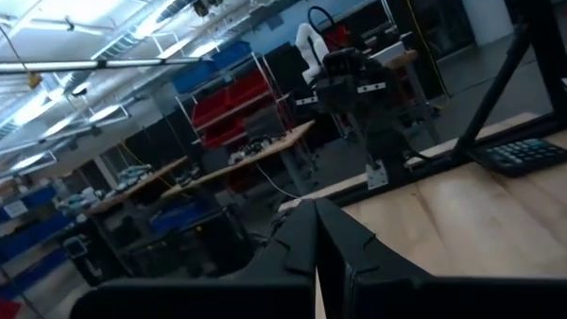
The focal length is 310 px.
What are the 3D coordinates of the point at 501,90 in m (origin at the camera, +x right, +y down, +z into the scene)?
(0.474, -0.151, 0.663)

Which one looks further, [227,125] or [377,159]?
[227,125]

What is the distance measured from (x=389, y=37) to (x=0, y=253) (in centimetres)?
557.1

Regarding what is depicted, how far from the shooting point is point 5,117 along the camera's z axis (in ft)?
14.617

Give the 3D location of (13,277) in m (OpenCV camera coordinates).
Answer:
(-3.442, 1.501, 3.825)

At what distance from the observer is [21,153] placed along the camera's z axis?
4725 millimetres

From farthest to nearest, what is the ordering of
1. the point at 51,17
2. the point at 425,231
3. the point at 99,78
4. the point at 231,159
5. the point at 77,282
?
the point at 99,78
the point at 77,282
the point at 51,17
the point at 231,159
the point at 425,231

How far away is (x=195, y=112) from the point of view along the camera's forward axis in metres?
3.821

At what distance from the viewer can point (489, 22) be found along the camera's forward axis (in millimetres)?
4079

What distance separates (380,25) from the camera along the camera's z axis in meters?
3.663

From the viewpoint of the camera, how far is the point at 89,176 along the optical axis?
4.681 meters

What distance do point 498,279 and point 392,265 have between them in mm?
27

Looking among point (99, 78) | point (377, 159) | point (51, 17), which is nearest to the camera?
point (377, 159)

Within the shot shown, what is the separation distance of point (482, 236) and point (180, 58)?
4.592m

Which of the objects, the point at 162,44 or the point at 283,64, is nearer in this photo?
the point at 283,64

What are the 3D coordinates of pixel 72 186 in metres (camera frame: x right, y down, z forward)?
(-3.254, 0.414, 4.635)

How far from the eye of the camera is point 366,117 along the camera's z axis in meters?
0.665

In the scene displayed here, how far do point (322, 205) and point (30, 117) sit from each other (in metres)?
6.160

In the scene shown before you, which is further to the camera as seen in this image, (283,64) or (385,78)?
(283,64)

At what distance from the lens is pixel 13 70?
9.680ft

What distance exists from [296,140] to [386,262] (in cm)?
266.1

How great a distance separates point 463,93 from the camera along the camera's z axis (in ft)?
12.874

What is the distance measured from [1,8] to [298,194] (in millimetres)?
3594
